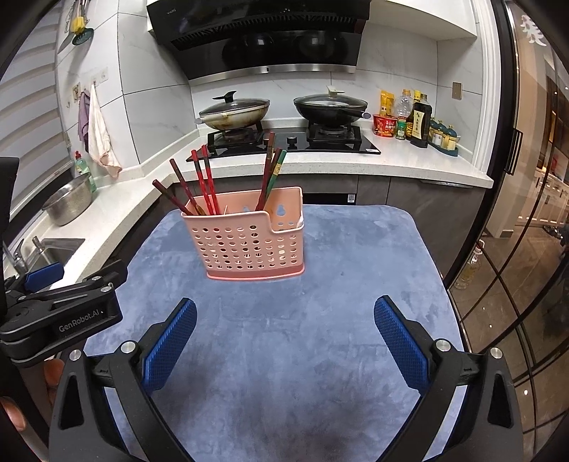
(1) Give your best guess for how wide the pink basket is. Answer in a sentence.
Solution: The width of the pink basket is 17.6 centimetres.
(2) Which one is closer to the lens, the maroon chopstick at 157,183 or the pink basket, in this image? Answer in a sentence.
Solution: Of the maroon chopstick at 157,183 and the pink basket, the camera is closer to the maroon chopstick.
